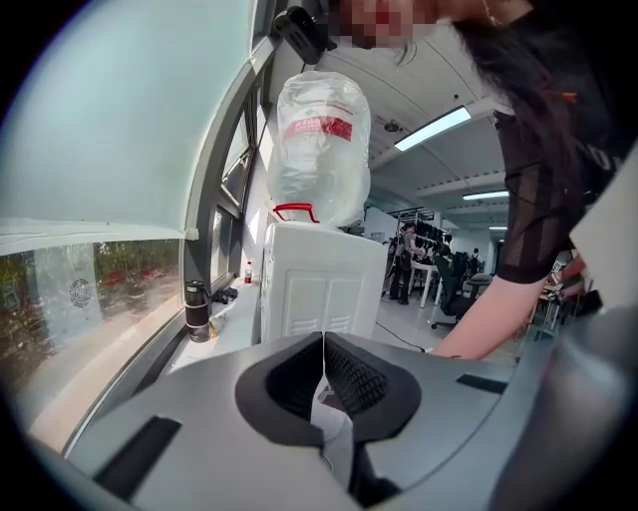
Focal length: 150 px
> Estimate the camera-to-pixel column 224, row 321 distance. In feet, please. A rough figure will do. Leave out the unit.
2
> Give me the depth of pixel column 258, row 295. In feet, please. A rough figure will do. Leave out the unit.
4
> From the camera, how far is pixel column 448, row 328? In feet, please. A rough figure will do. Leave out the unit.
5
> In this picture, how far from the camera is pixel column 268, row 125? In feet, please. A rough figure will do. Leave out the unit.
5
